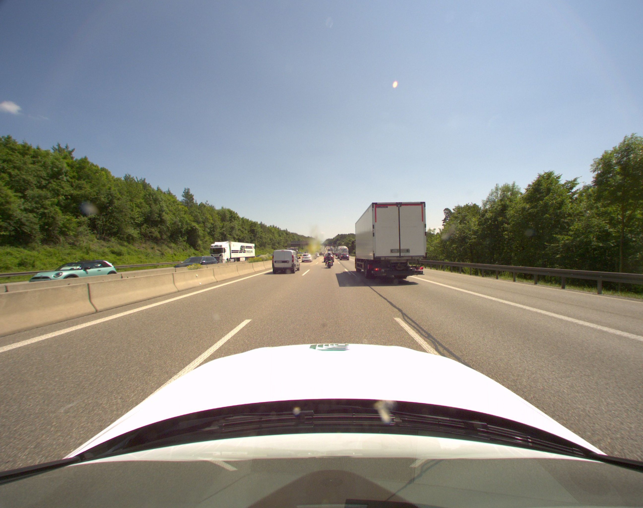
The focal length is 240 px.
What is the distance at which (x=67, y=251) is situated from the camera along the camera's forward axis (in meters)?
31.3

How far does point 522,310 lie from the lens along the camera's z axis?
6.10 metres

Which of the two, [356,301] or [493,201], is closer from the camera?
[356,301]

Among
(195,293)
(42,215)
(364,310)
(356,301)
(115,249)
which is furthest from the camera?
(115,249)

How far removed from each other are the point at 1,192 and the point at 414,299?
40.1 meters

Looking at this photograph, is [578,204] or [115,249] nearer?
[578,204]

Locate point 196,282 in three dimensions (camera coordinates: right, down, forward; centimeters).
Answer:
(-628, 145, 1165)

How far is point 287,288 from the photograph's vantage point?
10.7 metres

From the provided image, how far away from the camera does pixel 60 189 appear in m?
31.3

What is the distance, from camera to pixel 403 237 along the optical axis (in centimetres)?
1133

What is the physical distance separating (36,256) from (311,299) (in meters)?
36.1

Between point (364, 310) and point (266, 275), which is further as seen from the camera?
point (266, 275)

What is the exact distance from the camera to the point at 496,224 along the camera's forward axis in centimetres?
2437

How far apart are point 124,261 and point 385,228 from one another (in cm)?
4119

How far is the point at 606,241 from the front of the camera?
49.8 ft

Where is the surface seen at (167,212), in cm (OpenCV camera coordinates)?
(-3594, -894, 5461)

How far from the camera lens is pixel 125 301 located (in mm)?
7517

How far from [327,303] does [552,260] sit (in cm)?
2329

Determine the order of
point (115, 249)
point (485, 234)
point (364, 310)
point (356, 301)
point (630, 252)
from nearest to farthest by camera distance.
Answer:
point (364, 310) < point (356, 301) < point (630, 252) < point (485, 234) < point (115, 249)

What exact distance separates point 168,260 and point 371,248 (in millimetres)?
48049

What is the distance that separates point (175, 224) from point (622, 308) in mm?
62674

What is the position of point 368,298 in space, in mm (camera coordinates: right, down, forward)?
(1407, 1503, 8024)

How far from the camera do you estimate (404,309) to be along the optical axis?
6.43 m
